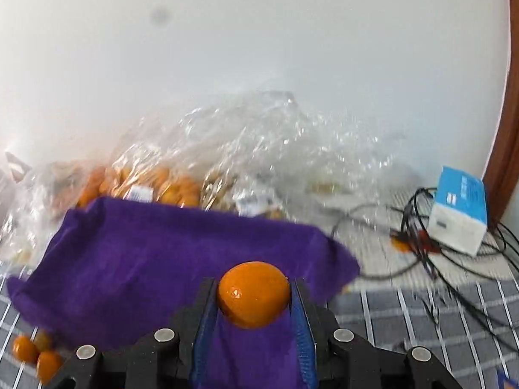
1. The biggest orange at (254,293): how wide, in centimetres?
3.0
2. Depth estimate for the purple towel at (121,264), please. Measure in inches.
11.8
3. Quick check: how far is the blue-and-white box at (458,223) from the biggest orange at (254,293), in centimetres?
31.7
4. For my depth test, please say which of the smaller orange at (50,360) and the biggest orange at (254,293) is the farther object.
smaller orange
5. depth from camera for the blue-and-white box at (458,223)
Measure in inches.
10.7
